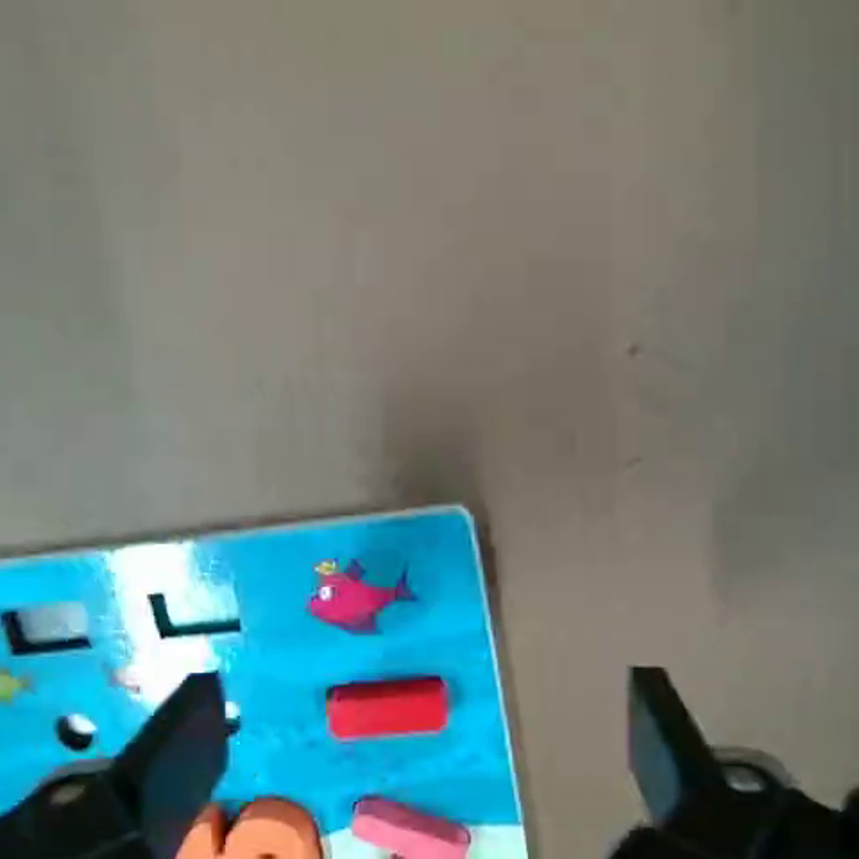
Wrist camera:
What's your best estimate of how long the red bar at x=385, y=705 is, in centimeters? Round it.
3 cm
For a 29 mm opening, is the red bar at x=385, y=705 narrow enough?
yes
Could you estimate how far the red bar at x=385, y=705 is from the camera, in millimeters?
185 mm
